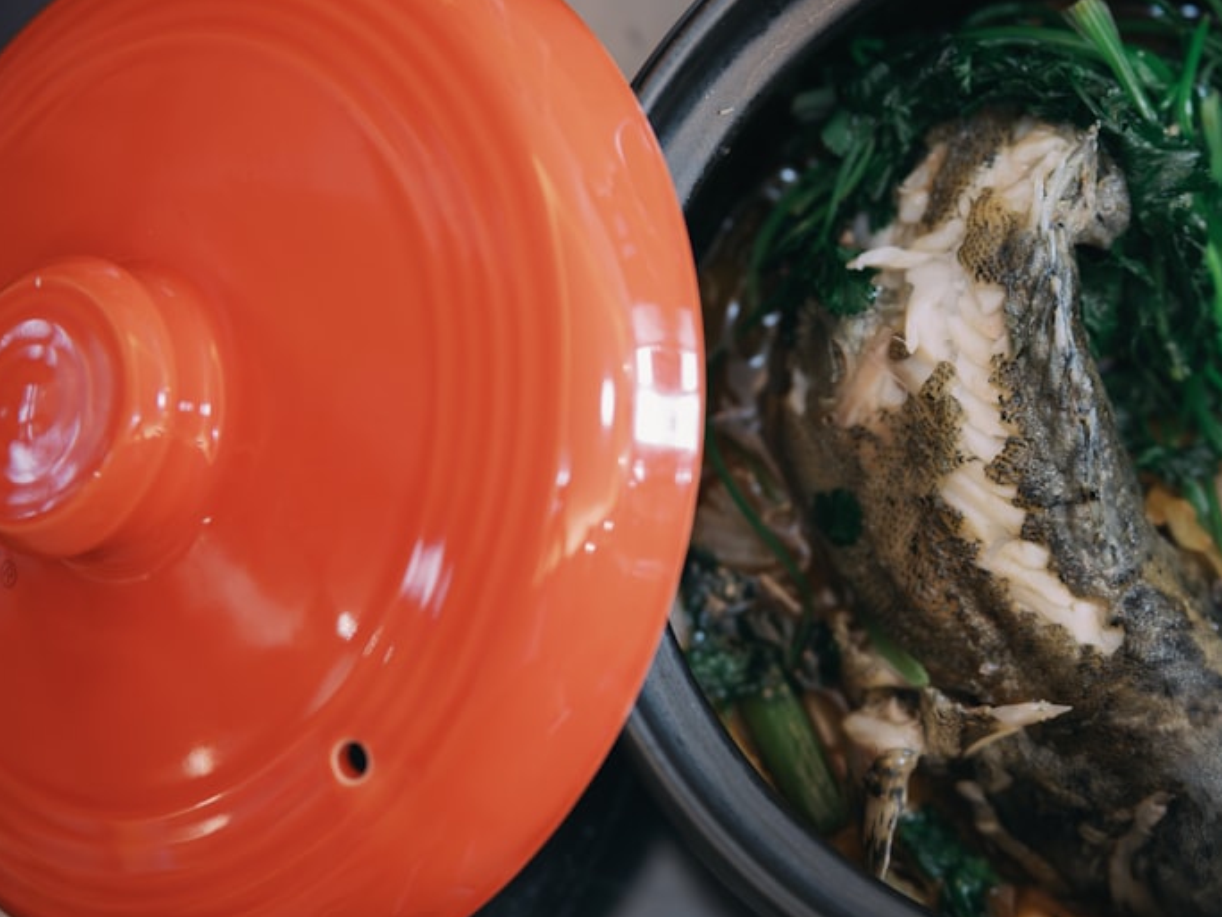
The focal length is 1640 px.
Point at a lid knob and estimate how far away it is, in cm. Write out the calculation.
Pixel: (86, 415)
Endpoints: (83, 258), (90, 569)
Size in the image = sqrt((90 - 83)^2 + (569 - 258)^2) = 311 px
Actual size ≈ 5.7 cm
Depth = focal length * actual size / size in the image = 1640 * 5.7 / 311 = 30.1 cm
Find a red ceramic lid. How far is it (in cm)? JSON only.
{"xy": [270, 445], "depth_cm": 31.2}
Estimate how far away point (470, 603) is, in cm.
30.8
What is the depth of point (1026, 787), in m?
0.444
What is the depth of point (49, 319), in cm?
29.9
